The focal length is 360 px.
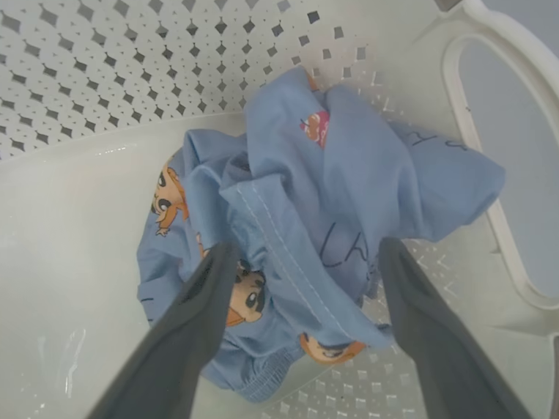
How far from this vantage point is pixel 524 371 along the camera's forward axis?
0.356 ft

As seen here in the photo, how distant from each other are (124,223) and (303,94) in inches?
6.14

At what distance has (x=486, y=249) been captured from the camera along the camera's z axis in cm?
11.7

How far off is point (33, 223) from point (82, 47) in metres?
0.119

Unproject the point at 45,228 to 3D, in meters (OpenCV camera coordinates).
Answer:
(-0.132, 0.011, 0.215)

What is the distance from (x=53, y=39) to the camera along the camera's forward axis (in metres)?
0.130

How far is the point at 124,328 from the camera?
0.711 ft

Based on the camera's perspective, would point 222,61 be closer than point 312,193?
No

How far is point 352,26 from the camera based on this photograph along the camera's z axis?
0.124m

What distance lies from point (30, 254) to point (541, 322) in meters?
0.246

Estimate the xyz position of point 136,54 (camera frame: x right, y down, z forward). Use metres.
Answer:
(-0.060, -0.065, 0.152)

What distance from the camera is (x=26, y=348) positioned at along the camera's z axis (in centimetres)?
20.9

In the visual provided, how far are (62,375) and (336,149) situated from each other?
202 mm

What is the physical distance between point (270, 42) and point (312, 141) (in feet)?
0.214

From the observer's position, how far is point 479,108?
24.3 centimetres

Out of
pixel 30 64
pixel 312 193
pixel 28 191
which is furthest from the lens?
pixel 28 191

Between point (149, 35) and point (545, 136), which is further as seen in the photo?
point (545, 136)

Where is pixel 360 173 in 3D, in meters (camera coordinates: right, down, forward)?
(0.024, -0.011, 0.104)

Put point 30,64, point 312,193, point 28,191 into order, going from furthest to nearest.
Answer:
point 28,191 > point 30,64 > point 312,193

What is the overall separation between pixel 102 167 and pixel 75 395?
12.6 centimetres

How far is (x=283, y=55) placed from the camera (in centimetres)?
15.3

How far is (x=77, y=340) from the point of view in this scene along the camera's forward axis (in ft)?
0.698

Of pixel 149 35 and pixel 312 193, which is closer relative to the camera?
pixel 312 193
